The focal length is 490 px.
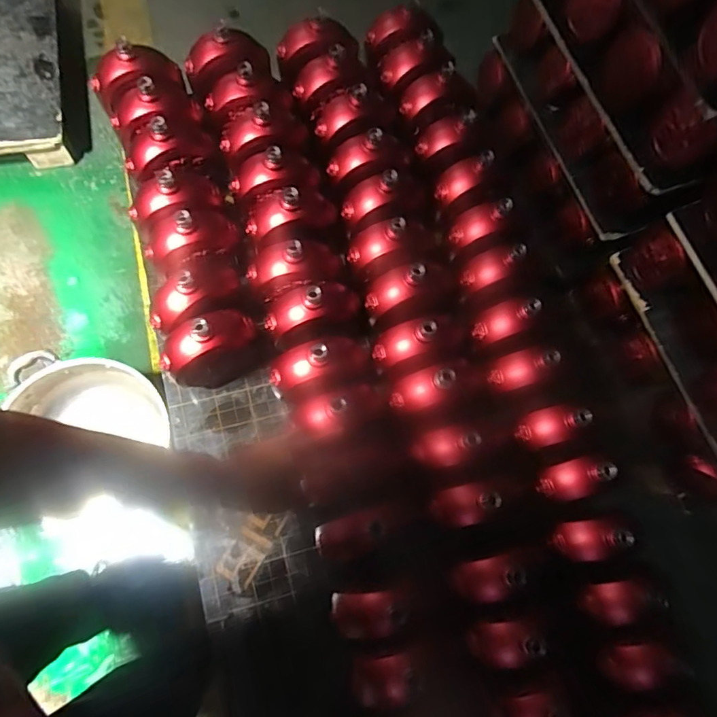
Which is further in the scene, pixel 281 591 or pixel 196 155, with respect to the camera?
pixel 196 155

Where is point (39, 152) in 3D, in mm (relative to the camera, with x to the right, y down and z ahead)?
(-817, -524, 1295)

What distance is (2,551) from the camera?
1.352 meters

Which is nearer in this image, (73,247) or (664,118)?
(664,118)

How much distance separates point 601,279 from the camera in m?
1.148

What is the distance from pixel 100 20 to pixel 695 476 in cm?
198.5

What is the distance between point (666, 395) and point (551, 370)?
0.284 metres

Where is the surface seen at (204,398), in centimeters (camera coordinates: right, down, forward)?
(-24.0, 6.5, 76.6)

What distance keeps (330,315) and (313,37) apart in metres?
0.478

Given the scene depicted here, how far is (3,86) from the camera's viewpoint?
1.271 meters

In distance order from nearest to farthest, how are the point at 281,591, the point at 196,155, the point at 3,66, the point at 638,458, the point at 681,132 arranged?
1. the point at 281,591
2. the point at 196,155
3. the point at 681,132
4. the point at 638,458
5. the point at 3,66

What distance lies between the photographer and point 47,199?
4.409 ft

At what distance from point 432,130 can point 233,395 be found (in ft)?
1.750

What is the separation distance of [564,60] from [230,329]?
0.970 metres

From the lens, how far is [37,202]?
1.342 m

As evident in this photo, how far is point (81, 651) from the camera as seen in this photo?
99.0 cm

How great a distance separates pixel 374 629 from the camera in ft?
1.877

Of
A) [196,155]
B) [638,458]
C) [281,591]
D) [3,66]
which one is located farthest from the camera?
[3,66]

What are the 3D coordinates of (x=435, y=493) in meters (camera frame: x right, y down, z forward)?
(0.102, 0.179, 0.633)

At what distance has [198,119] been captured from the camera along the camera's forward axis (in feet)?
2.678

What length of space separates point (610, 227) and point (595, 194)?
8.1 cm

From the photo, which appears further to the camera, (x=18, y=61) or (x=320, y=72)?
(x=18, y=61)

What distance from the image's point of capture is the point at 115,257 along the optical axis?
1.295 meters
